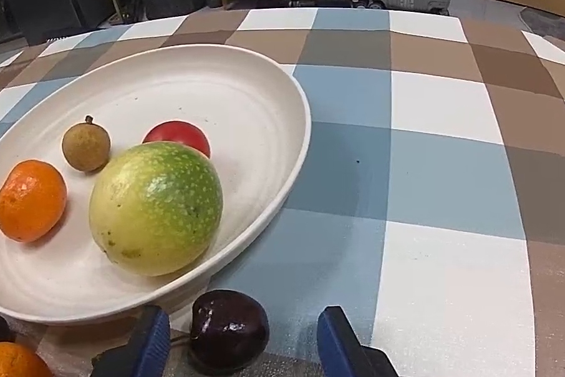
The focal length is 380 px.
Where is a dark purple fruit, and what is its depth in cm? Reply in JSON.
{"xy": [228, 339], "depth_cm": 11.5}
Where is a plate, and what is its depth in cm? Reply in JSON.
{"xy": [252, 112], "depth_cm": 20.7}
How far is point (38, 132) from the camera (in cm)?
23.0
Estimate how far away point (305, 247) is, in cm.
15.4
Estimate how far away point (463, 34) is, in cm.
25.0
